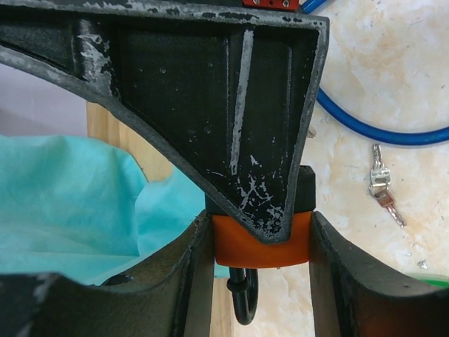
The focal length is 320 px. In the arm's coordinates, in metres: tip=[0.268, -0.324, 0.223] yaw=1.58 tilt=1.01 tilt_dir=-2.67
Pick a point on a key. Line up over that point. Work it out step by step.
Key: at (382, 195)
Going straight down, the gripper lands at: (264, 219)
Error right in the image ~ -0.001 m
Error up in the image ~ 0.000 m
Image right, in the arm's axes = (cos(yaw), sin(yaw)) = (cos(1.58), sin(1.58)) = (-0.009, 1.000)
Image up, in the arm's axes = (-sin(yaw), cos(yaw)) = (-1.000, -0.009)
Move = error right * image right + error up * image up = -0.001 * (-0.009, 1.000) + 0.000 * (-1.000, -0.009) = (0.000, -0.001) m
Goal = tip + move = (0.268, -0.324) + (0.000, -0.001) = (0.268, -0.325) m
Distance to move = sqrt(0.000**2 + (-0.001)**2) = 0.001 m
Lined up to begin with (within 0.02 m)? 0.001 < 0.02, so yes
